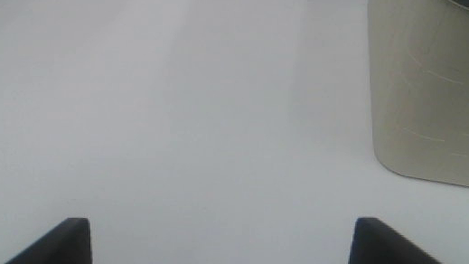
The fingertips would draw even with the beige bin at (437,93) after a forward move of 0.23 metres.
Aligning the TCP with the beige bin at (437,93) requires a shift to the right.
